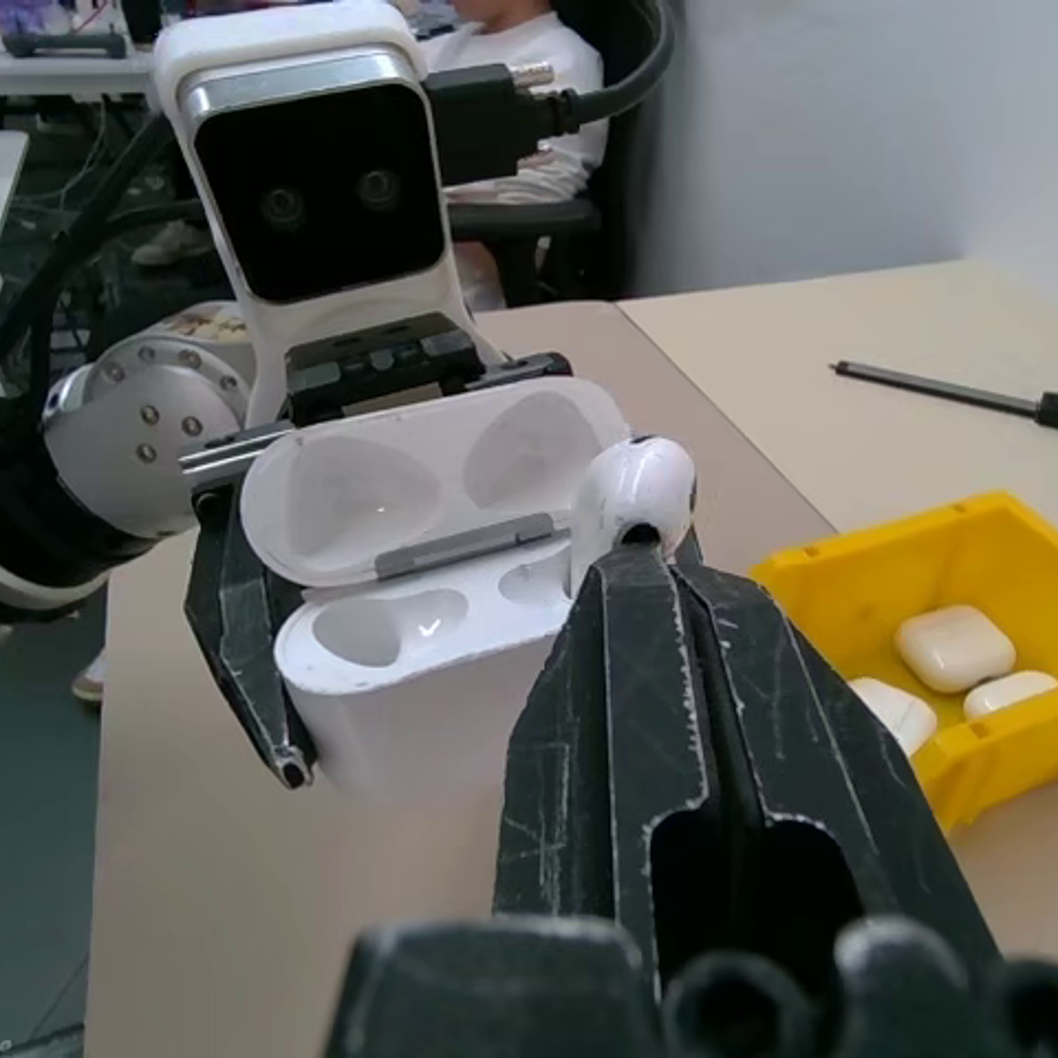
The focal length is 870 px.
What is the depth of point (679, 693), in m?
0.066
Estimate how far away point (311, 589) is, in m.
0.123
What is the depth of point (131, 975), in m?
0.287
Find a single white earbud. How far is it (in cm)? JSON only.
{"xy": [633, 497], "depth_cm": 11.4}
